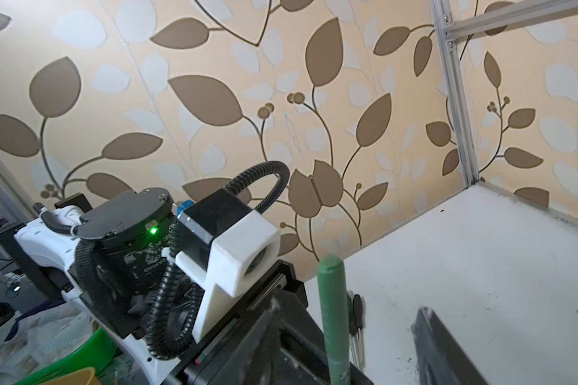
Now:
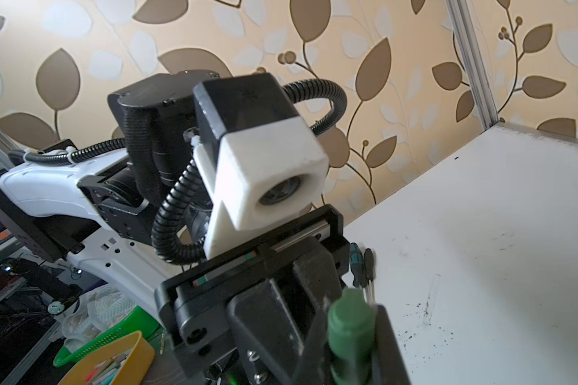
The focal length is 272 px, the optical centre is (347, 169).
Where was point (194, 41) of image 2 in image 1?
[208, 69]
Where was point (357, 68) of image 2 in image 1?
[360, 116]
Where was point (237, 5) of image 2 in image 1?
[256, 43]
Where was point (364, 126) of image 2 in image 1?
[359, 170]
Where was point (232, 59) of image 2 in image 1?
[243, 92]
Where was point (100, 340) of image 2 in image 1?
[38, 376]
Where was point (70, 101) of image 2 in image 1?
[64, 109]
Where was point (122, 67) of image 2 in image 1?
[128, 84]
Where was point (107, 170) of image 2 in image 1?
moved
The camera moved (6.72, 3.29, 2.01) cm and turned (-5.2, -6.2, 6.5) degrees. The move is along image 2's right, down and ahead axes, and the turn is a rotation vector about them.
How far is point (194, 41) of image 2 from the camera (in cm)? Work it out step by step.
In image 1: (208, 69)
Lens distortion: small, but non-square pixels can throw off triangulation
Estimated depth ≈ 58.8 cm
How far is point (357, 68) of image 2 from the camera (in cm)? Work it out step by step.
In image 1: (360, 116)
Lens distortion: small, but non-square pixels can throw off triangulation
Estimated depth ≈ 69.0 cm
